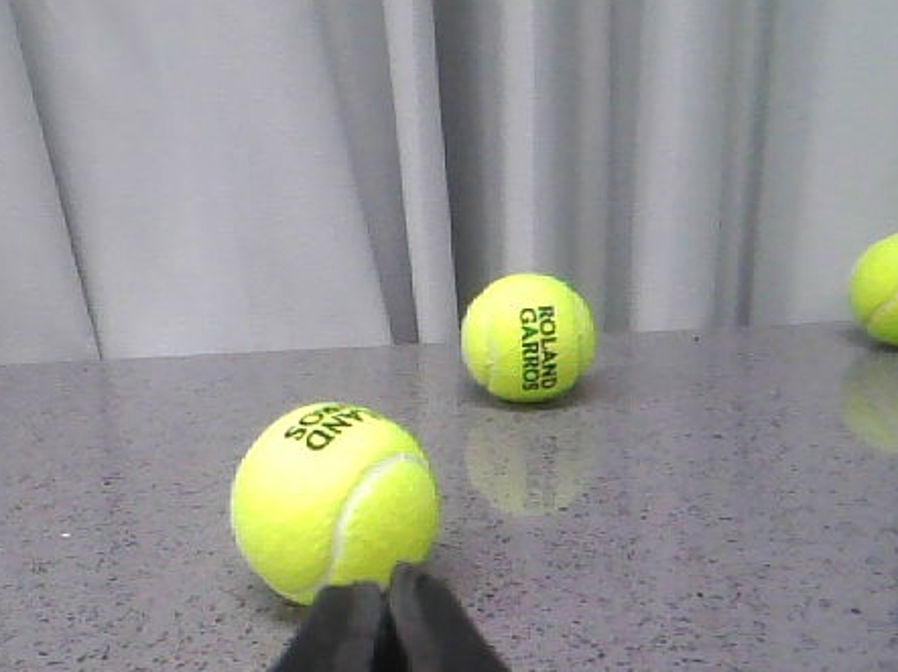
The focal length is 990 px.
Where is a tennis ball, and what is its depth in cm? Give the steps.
Position in the image: (332, 490)
Edge pixels: (232, 521), (432, 474)
Apparent size = √((432 - 232)² + (521 - 474)²) = 205 px
Physical size ≈ 6.6 cm
Depth = focal length · physical size / apparent size = 990 · 6.6 / 205 = 31.9 cm
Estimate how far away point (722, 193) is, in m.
0.639
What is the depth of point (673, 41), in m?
0.595
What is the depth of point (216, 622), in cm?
33.1
